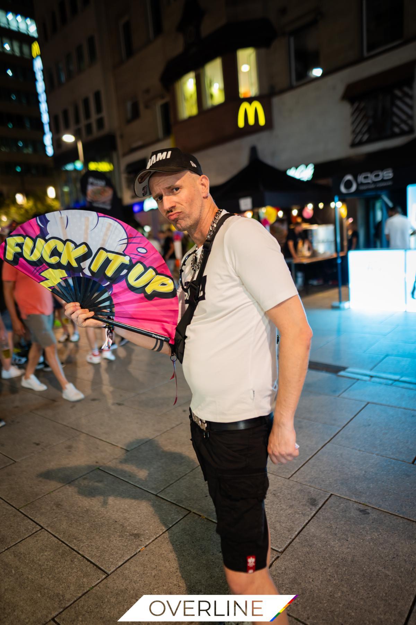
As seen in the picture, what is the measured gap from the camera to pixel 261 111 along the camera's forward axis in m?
14.6

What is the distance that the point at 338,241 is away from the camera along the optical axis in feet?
31.2

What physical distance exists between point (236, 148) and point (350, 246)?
244 inches

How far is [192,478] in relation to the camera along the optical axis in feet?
10.5

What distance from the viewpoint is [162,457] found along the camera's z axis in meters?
3.55

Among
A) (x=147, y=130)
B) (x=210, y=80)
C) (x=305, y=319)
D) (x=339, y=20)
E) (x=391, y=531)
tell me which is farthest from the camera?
(x=147, y=130)

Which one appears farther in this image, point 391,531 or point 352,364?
point 352,364

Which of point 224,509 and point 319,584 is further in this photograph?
point 319,584

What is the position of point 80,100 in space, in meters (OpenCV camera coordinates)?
(-8.36, -13.88, 25.66)

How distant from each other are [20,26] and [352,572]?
65593 mm

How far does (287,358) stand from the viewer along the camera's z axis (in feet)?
4.99

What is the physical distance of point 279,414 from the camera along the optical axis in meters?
1.59

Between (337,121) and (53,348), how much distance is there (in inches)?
478

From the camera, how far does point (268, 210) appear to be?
13062 mm

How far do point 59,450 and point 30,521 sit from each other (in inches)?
41.5

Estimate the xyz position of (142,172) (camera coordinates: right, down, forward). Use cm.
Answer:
(-31, -66, 185)

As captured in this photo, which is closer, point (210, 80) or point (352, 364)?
point (352, 364)

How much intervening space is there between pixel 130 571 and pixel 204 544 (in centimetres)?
47

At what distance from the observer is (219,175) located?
16.5 meters

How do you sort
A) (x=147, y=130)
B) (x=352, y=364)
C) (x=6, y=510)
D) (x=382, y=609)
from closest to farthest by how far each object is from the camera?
1. (x=382, y=609)
2. (x=6, y=510)
3. (x=352, y=364)
4. (x=147, y=130)

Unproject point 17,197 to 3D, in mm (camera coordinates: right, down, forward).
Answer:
(-11080, -6672, 22750)

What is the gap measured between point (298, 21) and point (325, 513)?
612 inches

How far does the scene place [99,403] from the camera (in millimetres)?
4922
